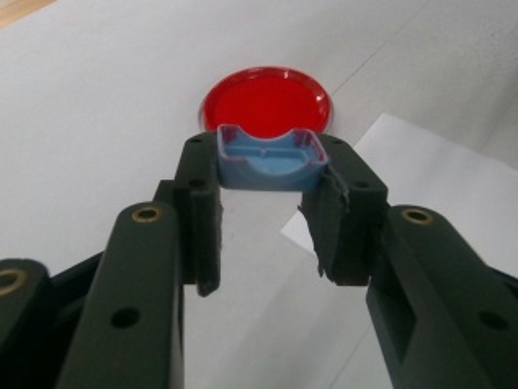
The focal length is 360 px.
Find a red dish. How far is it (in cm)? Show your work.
Pixel: (265, 98)
Endpoints: (203, 102), (330, 102)
Apparent span = 330 - 203 = 127 px
Real span ≈ 7.6 cm
Depth = focal length * real span / apparent span = 360 * 7.6 / 127 = 21.5 cm
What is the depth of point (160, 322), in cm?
5.0
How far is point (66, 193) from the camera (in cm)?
20.4
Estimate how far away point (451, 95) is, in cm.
22.4
